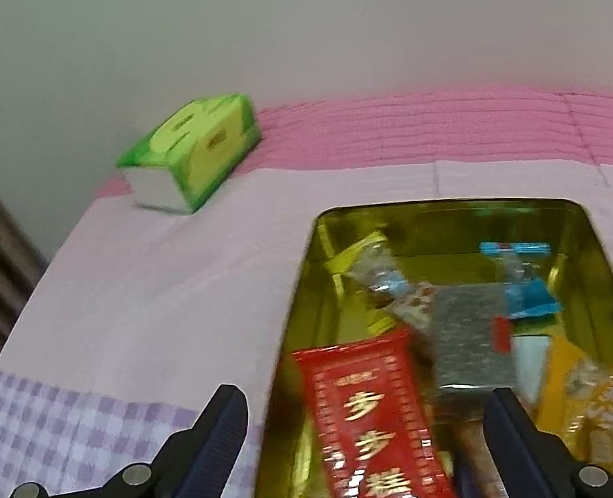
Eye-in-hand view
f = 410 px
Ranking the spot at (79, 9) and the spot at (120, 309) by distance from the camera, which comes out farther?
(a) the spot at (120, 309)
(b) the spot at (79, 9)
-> (b) the spot at (79, 9)
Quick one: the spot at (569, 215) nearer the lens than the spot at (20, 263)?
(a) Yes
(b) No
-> (a) Yes
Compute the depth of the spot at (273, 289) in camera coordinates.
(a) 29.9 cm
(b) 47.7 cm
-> (a) 29.9 cm
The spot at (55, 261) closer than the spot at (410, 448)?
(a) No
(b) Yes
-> (a) No
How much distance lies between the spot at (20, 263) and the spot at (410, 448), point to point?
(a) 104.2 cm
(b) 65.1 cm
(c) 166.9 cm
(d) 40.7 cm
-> (a) 104.2 cm
